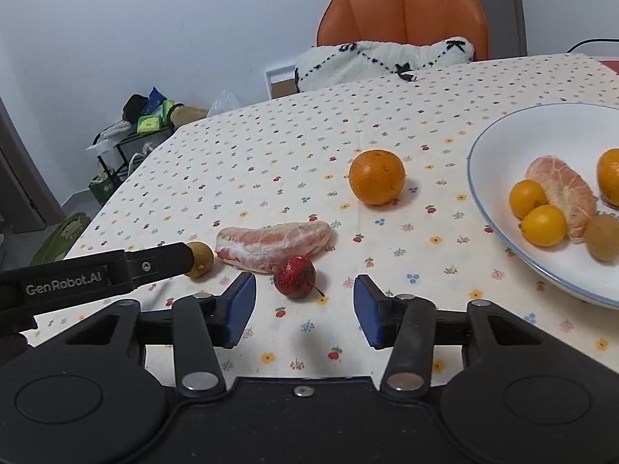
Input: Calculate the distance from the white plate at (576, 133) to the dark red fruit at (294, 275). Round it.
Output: 24 cm
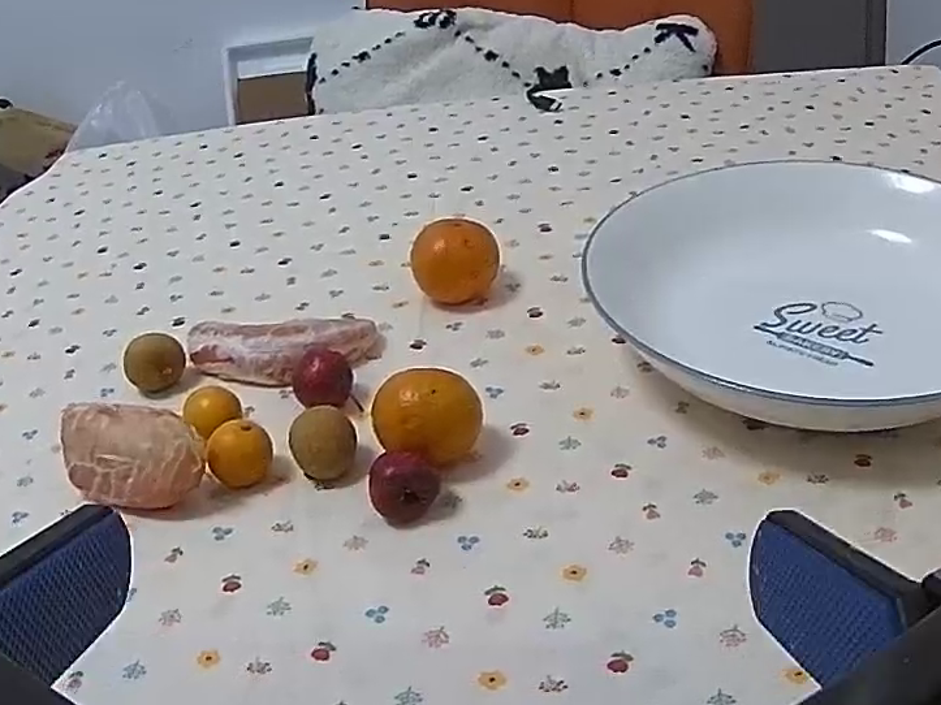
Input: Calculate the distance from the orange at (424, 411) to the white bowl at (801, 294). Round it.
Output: 19 cm
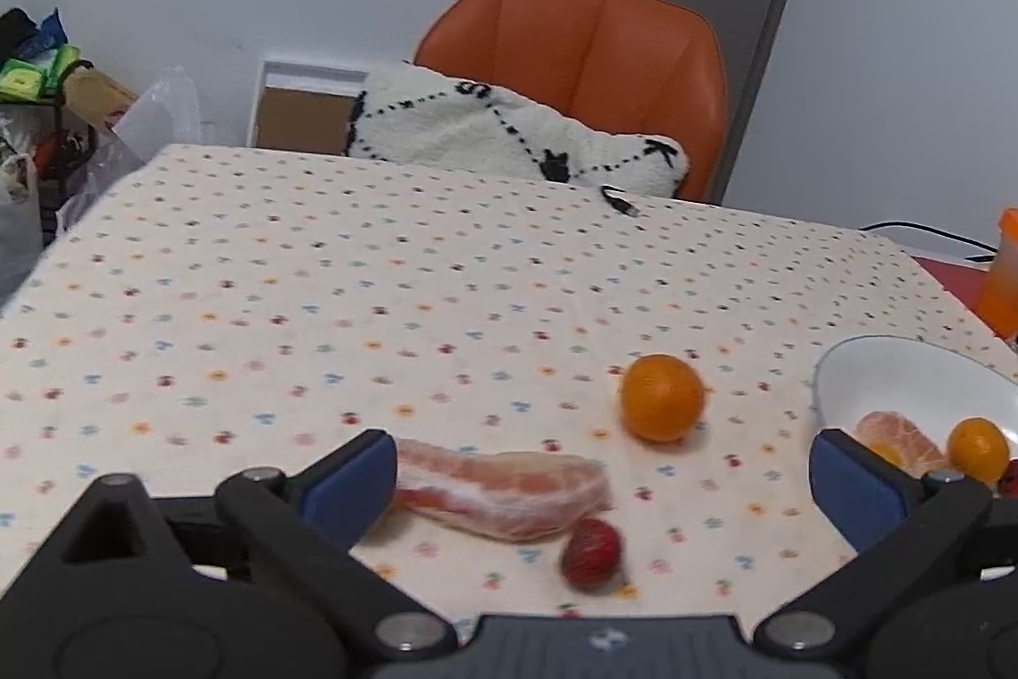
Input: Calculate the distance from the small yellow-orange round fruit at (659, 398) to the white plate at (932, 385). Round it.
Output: 20 cm
